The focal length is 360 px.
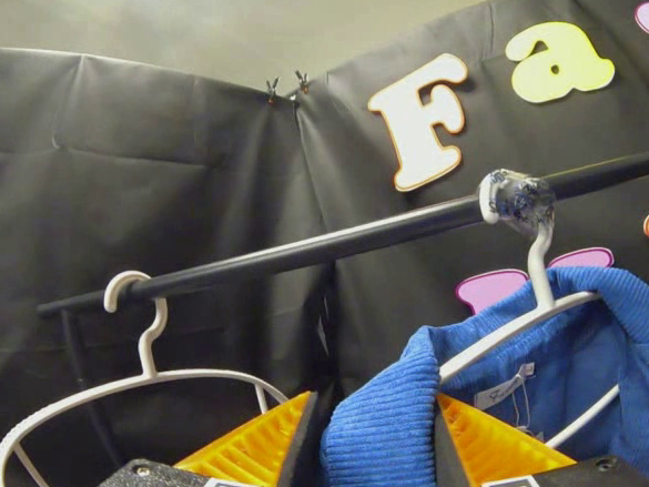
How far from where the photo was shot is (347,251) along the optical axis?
0.181 meters

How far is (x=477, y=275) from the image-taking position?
61.5 cm

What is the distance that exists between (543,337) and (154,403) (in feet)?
1.946

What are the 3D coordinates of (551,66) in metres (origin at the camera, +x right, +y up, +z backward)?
(0.439, 0.403, -0.511)

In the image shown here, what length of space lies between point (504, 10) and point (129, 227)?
0.949m

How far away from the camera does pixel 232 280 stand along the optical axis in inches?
7.85

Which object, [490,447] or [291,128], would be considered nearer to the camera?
[490,447]

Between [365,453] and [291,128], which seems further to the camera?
[291,128]

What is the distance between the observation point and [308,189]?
0.889 m

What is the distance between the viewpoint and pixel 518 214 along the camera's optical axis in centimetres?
15.6

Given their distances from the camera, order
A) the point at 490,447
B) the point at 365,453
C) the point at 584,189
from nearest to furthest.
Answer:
1. the point at 490,447
2. the point at 365,453
3. the point at 584,189

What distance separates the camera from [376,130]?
776 millimetres

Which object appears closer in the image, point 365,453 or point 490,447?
point 490,447

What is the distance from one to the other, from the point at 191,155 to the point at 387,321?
0.593m

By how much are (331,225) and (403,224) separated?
0.680 m

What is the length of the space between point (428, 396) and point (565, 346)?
0.116 meters

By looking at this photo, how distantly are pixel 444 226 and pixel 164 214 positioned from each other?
60.3 centimetres

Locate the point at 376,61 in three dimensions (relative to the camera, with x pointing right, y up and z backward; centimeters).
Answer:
(12.0, 52.7, -78.6)

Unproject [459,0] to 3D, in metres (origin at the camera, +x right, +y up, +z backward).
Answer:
(0.356, 0.786, -0.725)

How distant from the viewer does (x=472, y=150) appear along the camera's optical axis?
62.4cm

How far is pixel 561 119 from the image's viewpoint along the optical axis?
0.512 meters

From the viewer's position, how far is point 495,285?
58.2 cm

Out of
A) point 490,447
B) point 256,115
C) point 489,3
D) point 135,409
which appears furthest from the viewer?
point 256,115
